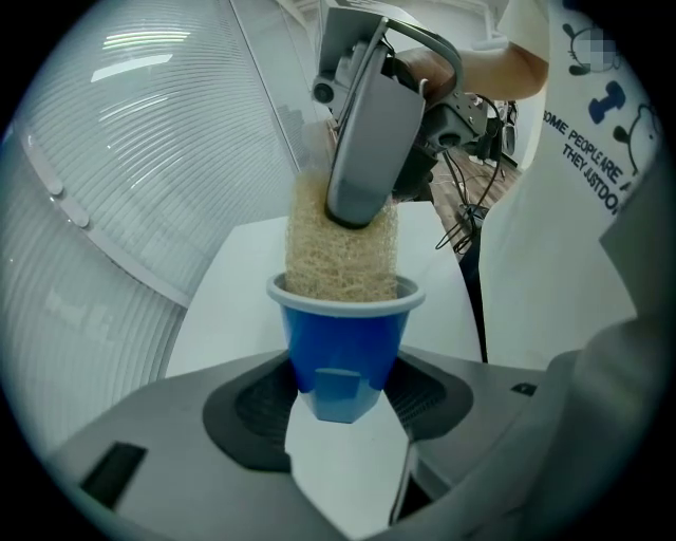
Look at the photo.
Q1. How far away from the viewer does the surface at (285, 191) sit?
A1. Around 867 mm.

Q2. Is the surface at (237, 252) farther from the camera than the surface at (423, 374), or is it the other way around?
A2. The surface at (237, 252) is farther.

Q3. Which one's further back, the surface at (216, 302) or the surface at (218, 178)?
A3. That would be the surface at (218, 178).

Q4. How far from the camera would you say the surface at (405, 406) is?
A4. It's 76 mm away.

